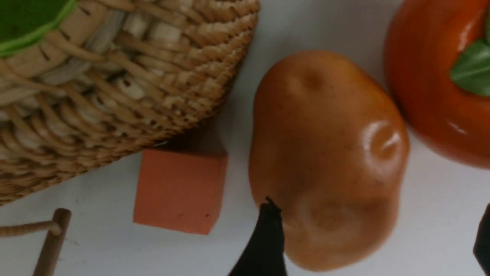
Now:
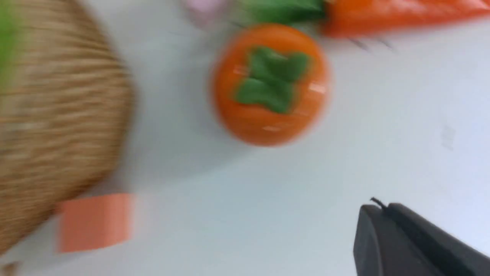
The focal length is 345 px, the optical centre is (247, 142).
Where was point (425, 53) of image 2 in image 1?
out of view
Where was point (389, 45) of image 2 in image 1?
out of view
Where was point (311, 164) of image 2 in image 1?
[457, 172]
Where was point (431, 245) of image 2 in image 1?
on the gripper
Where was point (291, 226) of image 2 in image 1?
[404, 254]
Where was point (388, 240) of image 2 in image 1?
on the gripper
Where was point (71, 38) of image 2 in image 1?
out of view
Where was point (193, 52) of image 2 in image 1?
out of view
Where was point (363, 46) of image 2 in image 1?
out of view
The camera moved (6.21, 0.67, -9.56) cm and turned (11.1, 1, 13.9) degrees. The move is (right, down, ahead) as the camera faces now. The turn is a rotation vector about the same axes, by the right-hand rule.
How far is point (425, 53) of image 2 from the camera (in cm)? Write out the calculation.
Same point in image 1: out of view, so can't triangulate
Estimated depth ≈ 29.5 cm
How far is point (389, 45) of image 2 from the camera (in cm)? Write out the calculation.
Same point in image 1: out of view, so can't triangulate
Estimated depth ≈ 29.8 cm
